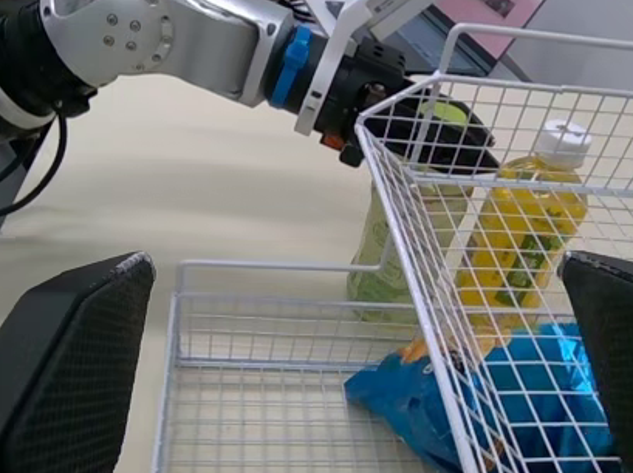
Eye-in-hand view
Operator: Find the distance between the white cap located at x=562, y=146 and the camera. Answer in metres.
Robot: It's about 0.349 metres away.
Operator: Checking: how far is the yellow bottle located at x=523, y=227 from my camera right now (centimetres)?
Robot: Close to 35.9 centimetres.
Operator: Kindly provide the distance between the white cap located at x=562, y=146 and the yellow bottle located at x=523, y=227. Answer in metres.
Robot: About 0.052 metres apart.
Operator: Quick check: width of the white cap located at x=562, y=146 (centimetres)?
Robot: 2.9 centimetres, roughly.
